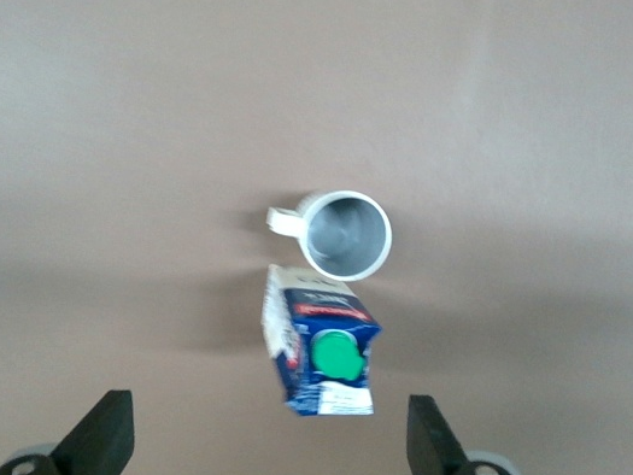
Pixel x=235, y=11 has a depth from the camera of 18.6 in.
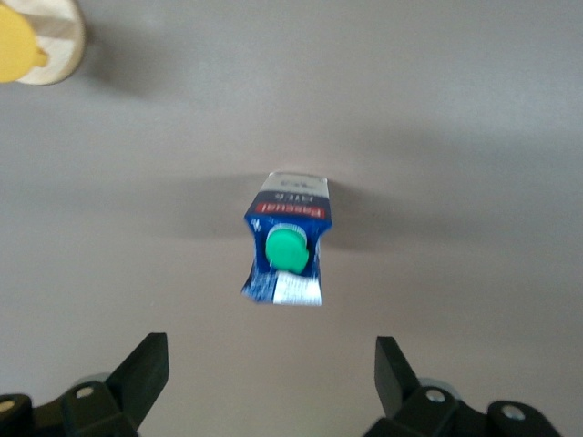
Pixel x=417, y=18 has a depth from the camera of 15.7 in.
